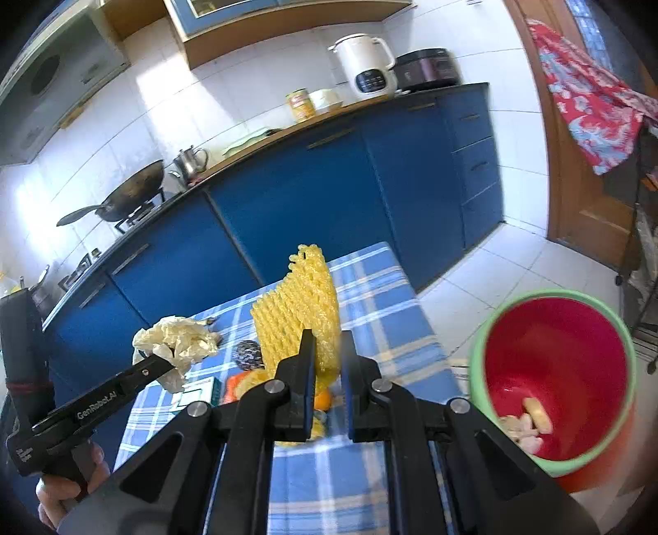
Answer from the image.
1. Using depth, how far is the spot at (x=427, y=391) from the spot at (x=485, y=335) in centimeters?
About 9.6 cm.
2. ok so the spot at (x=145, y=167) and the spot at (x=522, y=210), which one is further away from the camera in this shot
The spot at (x=522, y=210).
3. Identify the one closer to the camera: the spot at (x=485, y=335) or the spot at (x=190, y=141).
The spot at (x=485, y=335).
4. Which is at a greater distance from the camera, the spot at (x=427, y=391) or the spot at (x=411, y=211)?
The spot at (x=411, y=211).
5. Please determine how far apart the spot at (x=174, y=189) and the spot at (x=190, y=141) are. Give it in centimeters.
About 22.8 cm.
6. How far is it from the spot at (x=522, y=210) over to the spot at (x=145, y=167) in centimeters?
About 167.7 cm.
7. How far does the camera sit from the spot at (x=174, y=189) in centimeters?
About 93.3 cm.
